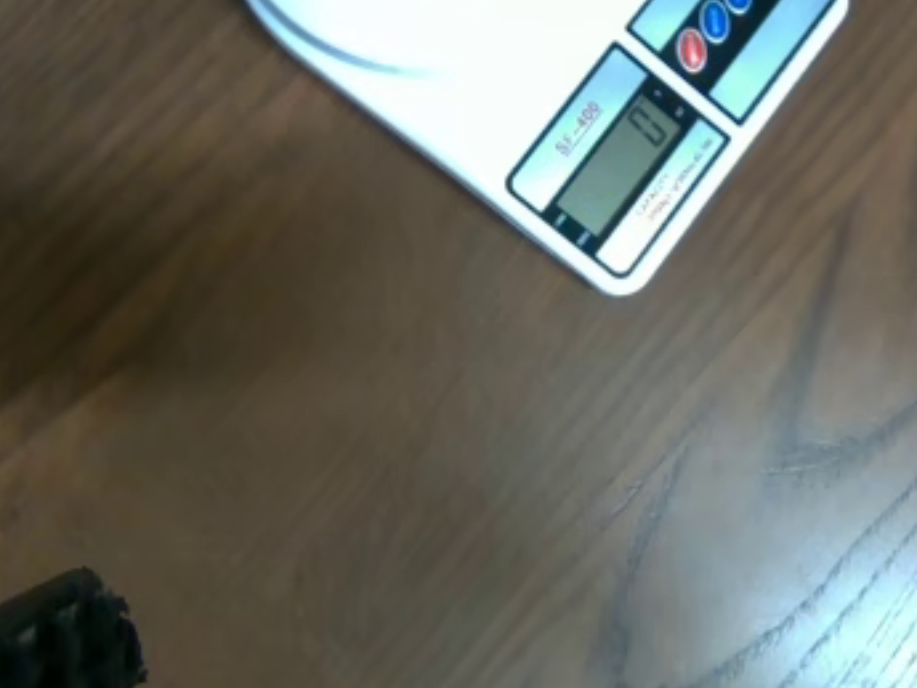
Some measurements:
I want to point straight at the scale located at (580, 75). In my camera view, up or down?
Up
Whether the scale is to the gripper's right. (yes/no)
Yes
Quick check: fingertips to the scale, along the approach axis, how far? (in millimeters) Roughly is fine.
About 245 mm
